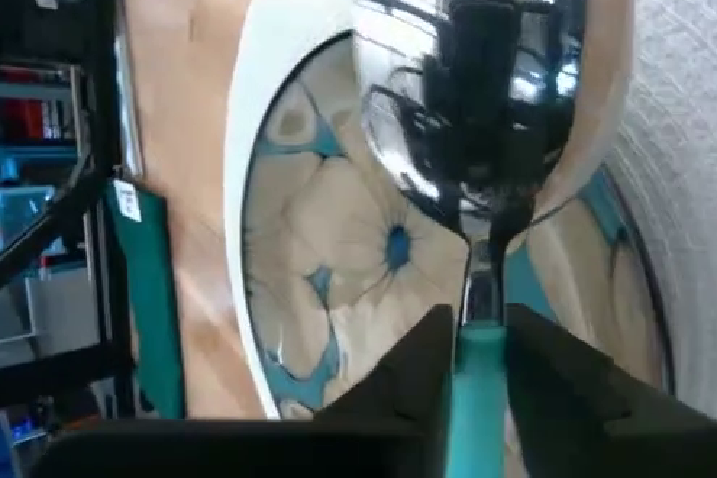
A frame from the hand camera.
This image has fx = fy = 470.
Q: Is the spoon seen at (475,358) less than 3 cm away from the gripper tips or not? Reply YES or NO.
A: YES
